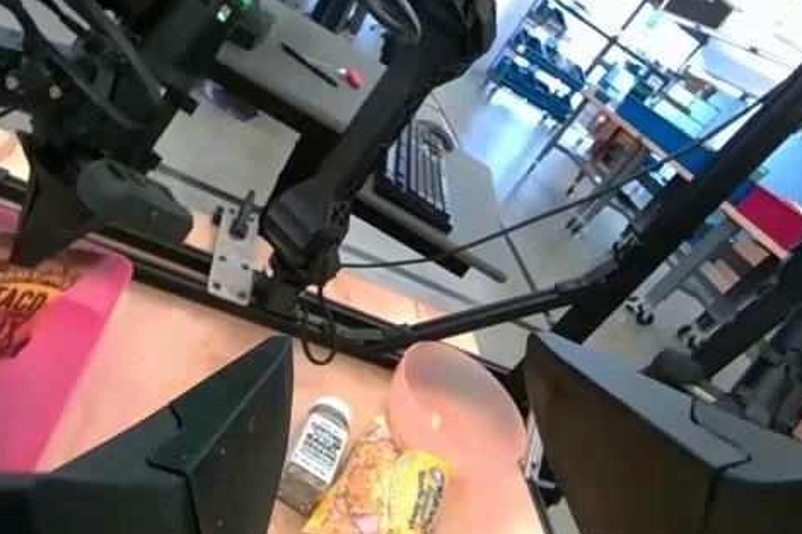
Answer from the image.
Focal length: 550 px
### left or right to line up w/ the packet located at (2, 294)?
The lateral correction needed for the packet located at (2, 294) is to the left.

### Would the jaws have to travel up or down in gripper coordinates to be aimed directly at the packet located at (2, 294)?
To aim directly at the packet located at (2, 294), the end effector must shift, in its own frame, down.

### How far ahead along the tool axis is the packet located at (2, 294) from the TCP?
Ignoring sideways offset, the packet located at (2, 294) is ahead of the fingertips along the gripper's axis by 21.9 cm.

